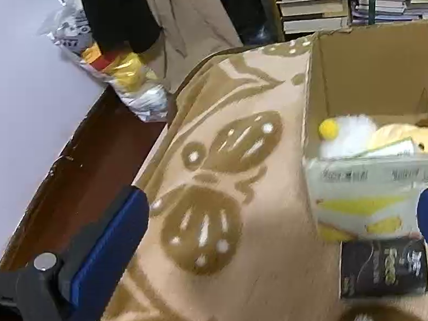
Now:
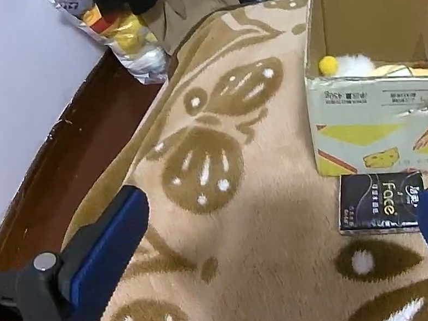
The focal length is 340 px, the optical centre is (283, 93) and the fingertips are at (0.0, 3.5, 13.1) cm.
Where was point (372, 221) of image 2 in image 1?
[373, 289]
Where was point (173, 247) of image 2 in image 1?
[173, 307]
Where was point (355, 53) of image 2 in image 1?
[357, 113]
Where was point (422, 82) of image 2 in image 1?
[426, 161]
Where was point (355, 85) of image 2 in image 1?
[355, 166]
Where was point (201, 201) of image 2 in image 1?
[201, 262]
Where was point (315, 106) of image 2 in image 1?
[314, 183]
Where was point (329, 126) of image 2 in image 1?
[328, 200]
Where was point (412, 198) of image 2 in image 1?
[414, 265]
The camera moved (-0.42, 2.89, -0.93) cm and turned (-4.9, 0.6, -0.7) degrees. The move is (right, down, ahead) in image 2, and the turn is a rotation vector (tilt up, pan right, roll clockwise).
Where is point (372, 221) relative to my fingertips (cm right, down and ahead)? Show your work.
Match in image 1: (373, 289)
Lens distortion: too large to triangulate
Depth by eye ≈ 21.9 cm
Right of the camera ≈ 6.2 cm
Down from the camera ≈ 8.9 cm
Offset = (right, down, depth) - fingertips = (6.2, 8.9, 21.9) - (0.0, 3.5, 13.1) = (6.2, 5.4, 8.8) cm
Between the fingers? no
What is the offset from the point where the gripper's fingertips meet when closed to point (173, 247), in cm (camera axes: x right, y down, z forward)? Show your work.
Match in image 1: (173, 307)
Lens distortion: too large to triangulate
Depth by eye ≈ 26.6 cm
Right of the camera ≈ -9.7 cm
Down from the camera ≈ 13.6 cm
Offset = (right, down, depth) - fingertips = (-9.7, 13.6, 26.6) - (0.0, 3.5, 13.1) = (-9.7, 10.1, 13.5) cm
Between the fingers? no
